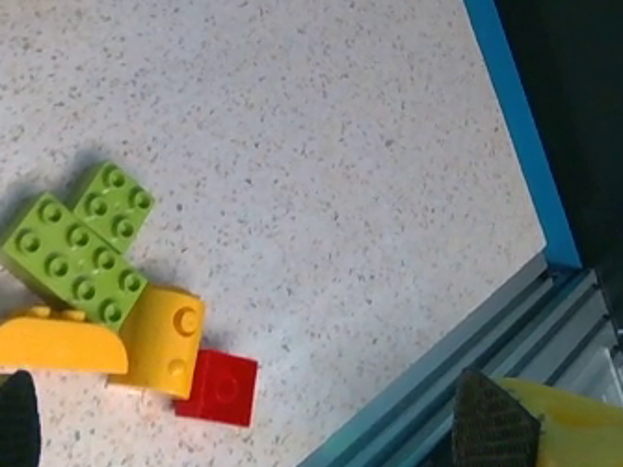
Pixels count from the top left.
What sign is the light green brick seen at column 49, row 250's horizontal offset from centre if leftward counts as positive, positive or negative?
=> positive
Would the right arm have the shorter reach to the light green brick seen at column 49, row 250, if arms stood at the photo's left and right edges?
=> no
